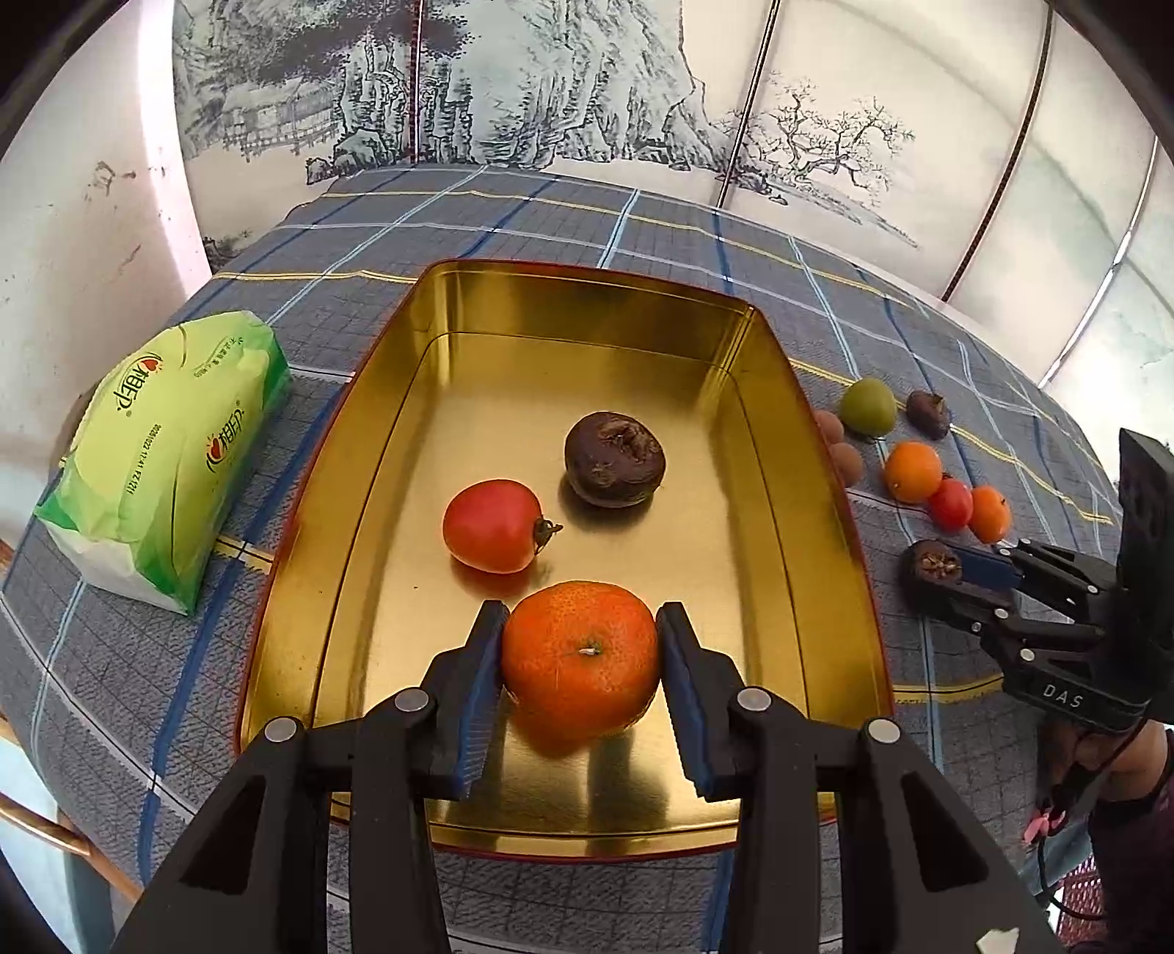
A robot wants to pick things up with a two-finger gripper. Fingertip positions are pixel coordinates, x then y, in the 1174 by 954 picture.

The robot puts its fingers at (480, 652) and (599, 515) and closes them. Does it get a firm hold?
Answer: No

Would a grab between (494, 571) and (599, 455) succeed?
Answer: No

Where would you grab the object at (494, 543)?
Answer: [[419, 546], [588, 538]]

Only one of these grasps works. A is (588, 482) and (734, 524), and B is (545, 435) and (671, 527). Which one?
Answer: B

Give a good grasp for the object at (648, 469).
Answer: [[537, 453], [682, 495]]

